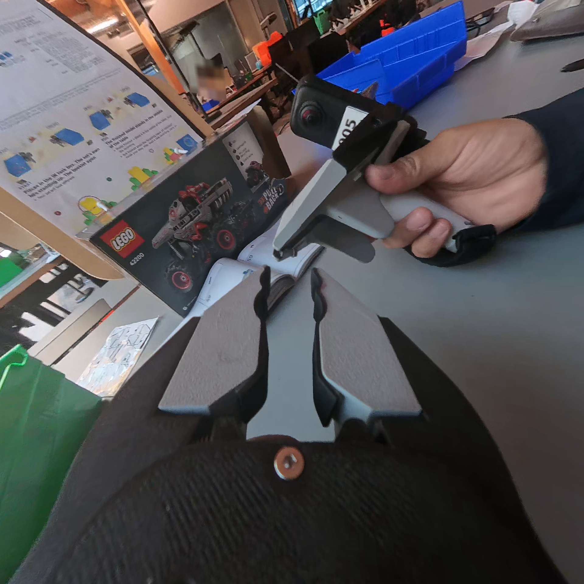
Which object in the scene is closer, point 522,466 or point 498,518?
point 498,518

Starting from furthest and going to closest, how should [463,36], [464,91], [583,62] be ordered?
[463,36] → [464,91] → [583,62]

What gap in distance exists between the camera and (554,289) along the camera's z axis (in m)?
0.165

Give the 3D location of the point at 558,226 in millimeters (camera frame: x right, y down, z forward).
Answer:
(205, -50, 188)

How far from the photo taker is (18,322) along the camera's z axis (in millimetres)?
1510

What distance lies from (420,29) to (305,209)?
653mm

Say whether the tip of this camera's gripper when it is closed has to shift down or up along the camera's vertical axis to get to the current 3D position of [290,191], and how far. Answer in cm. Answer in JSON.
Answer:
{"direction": "up", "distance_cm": 16.7}

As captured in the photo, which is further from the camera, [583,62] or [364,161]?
[583,62]

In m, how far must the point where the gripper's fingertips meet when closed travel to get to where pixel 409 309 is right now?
0.112

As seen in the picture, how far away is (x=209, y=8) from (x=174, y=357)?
25.117 feet

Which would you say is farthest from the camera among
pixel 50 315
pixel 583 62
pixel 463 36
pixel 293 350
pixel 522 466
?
pixel 50 315

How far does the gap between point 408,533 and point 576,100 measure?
25.2 cm

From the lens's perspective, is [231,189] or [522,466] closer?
[522,466]

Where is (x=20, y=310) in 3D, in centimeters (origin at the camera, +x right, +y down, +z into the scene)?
(-148.8, 10.3, 134.4)

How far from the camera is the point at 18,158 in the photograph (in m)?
0.332

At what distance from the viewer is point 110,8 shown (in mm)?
4866

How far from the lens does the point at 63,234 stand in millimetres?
340

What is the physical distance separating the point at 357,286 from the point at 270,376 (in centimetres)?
11.8

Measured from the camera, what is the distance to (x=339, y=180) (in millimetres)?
145

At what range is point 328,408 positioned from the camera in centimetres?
7.3

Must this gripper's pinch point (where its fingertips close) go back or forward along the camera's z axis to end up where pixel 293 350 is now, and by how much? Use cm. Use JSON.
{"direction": "forward", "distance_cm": 7.2}

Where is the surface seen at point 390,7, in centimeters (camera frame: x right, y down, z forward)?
(122.3, -354.4, 305.5)

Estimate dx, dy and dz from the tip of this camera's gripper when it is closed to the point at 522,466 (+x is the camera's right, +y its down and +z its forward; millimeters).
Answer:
(113, 101, -32)

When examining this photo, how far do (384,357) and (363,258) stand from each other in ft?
0.361

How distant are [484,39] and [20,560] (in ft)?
3.125

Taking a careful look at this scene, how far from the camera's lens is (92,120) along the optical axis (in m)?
0.383

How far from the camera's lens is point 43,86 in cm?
36.9
